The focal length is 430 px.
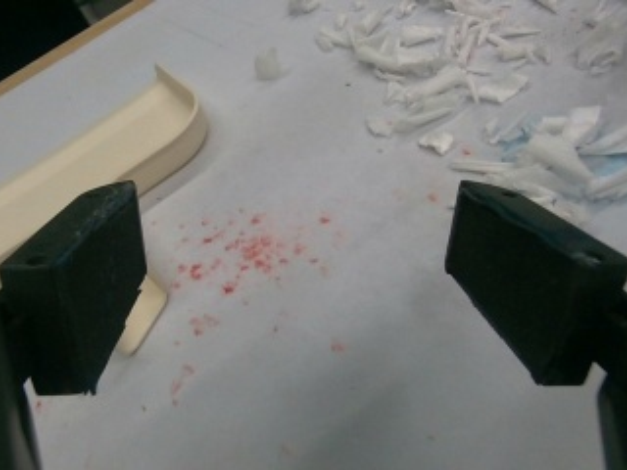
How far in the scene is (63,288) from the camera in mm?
69

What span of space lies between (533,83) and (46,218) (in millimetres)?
265

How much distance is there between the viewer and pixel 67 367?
0.073 metres

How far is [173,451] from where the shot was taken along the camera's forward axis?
140 mm

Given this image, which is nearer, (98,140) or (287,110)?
(287,110)

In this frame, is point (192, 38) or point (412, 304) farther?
point (192, 38)

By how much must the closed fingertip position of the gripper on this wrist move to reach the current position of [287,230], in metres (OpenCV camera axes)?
(-0.007, 0.002, 0.081)

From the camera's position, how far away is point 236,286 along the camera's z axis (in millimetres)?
176

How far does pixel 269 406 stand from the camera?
144mm

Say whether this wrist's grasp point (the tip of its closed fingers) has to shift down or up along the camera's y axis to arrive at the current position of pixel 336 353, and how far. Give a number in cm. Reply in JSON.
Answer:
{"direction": "down", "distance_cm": 4.6}

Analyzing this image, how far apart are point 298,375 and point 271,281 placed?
0.136 feet

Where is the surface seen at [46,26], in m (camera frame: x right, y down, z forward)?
(-0.938, -0.733, 1.402)

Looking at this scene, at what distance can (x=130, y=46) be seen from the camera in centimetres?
34.9

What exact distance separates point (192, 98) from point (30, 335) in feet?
0.642

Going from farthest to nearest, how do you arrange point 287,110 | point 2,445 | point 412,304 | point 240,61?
point 240,61 → point 287,110 → point 412,304 → point 2,445

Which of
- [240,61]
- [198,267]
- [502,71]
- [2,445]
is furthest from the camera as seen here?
[240,61]

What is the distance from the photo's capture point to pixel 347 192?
19.4 centimetres

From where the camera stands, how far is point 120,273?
0.300ft

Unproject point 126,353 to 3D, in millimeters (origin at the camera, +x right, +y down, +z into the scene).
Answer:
(-76, 48, 165)

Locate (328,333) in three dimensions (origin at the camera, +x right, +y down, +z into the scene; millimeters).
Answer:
(5, 36, 155)

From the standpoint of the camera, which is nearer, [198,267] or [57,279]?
[57,279]

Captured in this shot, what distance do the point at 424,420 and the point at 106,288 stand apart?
101mm

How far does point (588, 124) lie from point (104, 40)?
38.0 cm

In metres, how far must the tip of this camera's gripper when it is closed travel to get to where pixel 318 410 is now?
0.070

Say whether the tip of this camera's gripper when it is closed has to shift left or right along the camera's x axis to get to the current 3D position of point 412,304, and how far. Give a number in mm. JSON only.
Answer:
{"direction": "right", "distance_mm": 40}

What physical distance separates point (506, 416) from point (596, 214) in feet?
0.268

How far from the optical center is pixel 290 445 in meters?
0.135
